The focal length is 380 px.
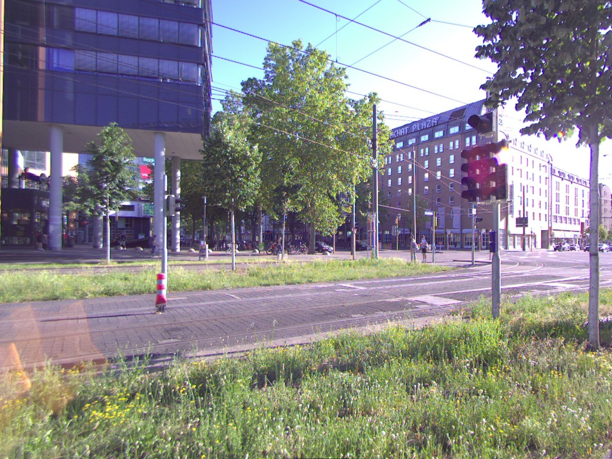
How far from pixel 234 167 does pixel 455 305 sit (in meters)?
11.4

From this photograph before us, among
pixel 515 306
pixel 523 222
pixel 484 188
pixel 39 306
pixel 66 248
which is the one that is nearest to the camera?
pixel 484 188

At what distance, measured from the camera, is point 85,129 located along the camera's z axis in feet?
107

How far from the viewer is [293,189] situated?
95.5 feet

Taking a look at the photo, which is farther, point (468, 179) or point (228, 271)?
point (228, 271)

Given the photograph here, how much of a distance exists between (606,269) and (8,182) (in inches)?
1934

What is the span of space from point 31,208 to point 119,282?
26.4m

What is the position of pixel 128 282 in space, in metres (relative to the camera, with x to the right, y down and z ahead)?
(-5.41, 1.57, 11.85)

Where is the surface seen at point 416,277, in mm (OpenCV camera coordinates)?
(4452, 1853, 14892)

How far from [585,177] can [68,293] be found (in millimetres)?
11951

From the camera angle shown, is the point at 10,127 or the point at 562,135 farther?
the point at 10,127

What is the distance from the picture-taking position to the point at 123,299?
9.93 m

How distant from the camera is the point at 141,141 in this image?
119ft

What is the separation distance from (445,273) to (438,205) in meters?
61.2

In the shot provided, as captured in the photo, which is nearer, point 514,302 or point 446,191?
point 514,302

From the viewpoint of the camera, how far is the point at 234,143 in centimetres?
1580

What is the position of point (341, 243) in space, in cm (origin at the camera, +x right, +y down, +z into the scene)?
(619, 232, 6395)

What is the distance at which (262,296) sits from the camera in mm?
10122

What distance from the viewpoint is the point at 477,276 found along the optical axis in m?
15.1

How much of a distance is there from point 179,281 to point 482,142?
9438 millimetres

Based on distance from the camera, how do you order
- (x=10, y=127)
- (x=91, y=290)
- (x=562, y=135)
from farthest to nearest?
1. (x=10, y=127)
2. (x=91, y=290)
3. (x=562, y=135)

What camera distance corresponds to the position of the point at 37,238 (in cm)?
2938

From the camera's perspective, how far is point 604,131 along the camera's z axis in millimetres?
4577
